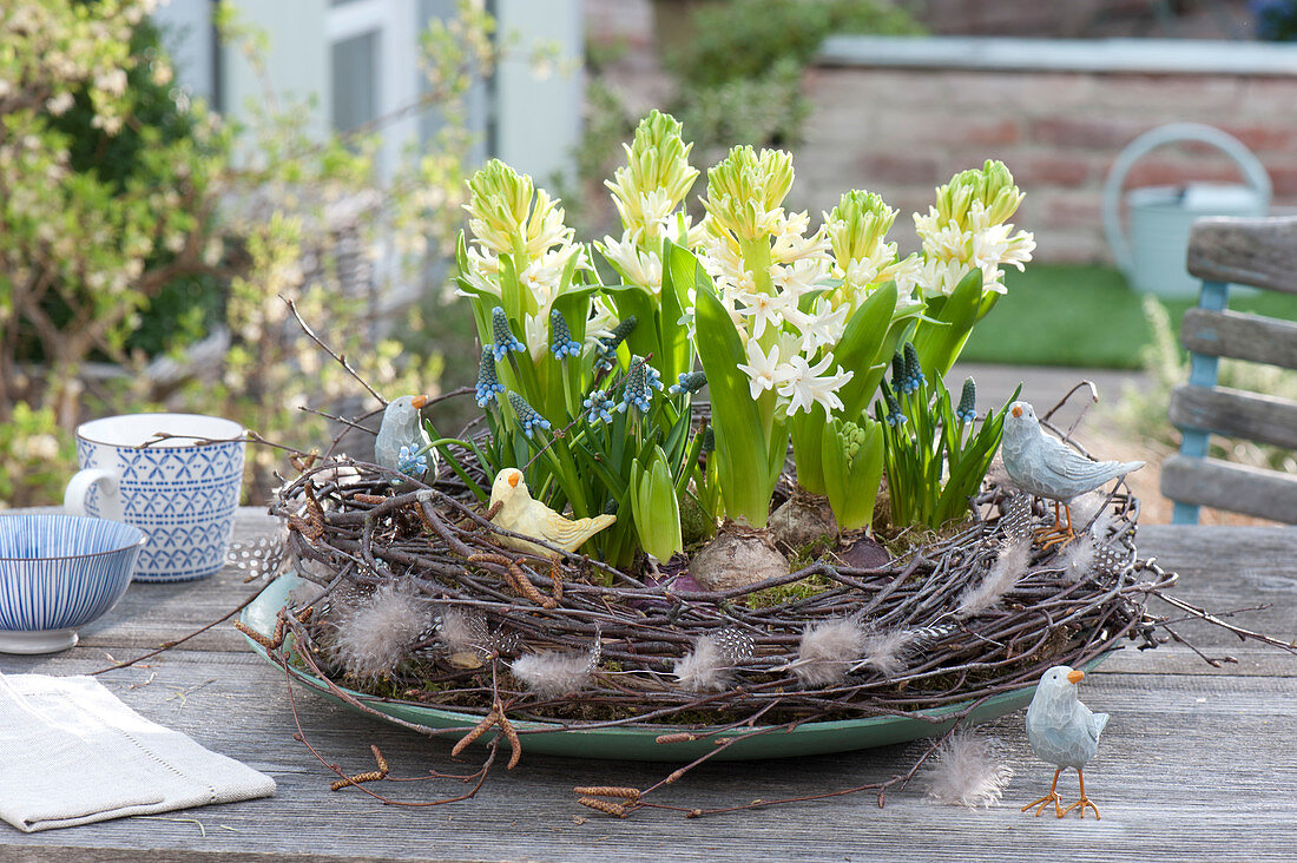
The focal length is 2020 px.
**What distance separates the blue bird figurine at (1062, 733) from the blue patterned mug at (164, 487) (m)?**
Straight line: 0.592 meters.

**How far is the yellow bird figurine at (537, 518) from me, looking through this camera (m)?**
The depth is 1.007 meters.

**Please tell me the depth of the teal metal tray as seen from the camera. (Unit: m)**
Its depth is about 0.968 meters.

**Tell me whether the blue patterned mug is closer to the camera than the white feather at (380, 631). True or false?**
False.

